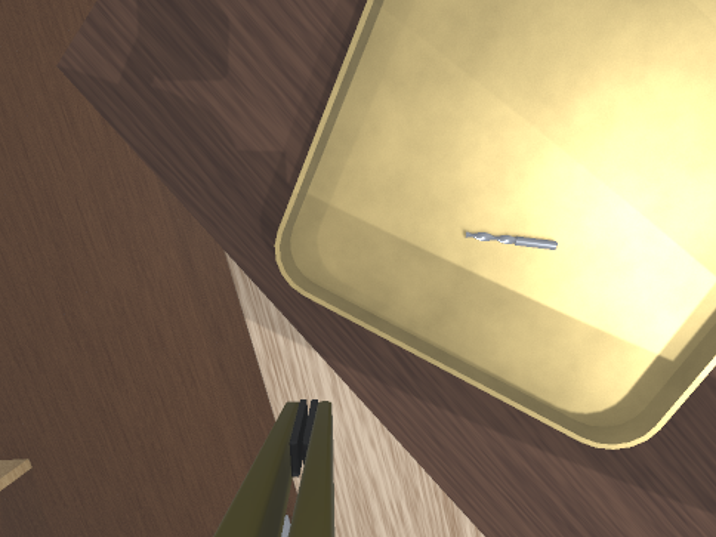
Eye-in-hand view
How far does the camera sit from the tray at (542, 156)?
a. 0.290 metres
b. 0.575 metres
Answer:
a.
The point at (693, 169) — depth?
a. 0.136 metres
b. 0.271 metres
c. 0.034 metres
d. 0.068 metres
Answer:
b.
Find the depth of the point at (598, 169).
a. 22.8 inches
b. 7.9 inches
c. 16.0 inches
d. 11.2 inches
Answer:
d.
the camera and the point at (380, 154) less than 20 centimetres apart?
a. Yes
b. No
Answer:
b.
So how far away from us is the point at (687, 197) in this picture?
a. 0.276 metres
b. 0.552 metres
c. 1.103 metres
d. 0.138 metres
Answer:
a.
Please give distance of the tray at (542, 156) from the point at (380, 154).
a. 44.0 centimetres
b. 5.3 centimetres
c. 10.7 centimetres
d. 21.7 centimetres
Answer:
c.
